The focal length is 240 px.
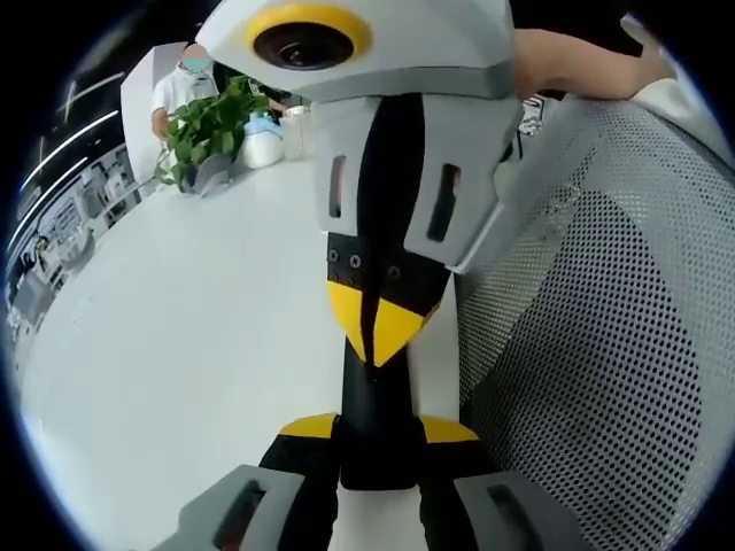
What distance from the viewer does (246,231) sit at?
0.280 m

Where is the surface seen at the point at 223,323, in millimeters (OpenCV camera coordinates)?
(-135, 28, 178)

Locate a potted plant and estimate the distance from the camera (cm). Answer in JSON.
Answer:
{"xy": [207, 125], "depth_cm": 38.0}

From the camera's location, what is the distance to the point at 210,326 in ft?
0.574

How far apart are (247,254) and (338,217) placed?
0.193 meters

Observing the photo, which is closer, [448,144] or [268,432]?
[448,144]

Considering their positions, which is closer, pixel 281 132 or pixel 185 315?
pixel 185 315

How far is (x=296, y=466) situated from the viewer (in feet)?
0.199

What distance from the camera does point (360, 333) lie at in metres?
0.123

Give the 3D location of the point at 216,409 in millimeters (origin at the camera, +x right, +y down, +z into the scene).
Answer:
(-113, 83, 126)

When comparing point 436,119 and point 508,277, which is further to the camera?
point 508,277

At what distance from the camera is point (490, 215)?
0.228 feet

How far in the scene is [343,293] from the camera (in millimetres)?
116

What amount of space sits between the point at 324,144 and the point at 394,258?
60 mm

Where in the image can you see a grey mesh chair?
(597, 344)

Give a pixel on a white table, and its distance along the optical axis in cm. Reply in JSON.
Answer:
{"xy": [195, 344], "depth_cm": 16.1}

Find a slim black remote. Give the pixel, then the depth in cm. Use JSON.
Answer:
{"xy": [373, 395], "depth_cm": 12.7}

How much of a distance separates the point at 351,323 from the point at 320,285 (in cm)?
9.5

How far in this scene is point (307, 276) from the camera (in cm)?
21.6

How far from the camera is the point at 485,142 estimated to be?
58 mm

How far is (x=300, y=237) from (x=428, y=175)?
0.713 feet
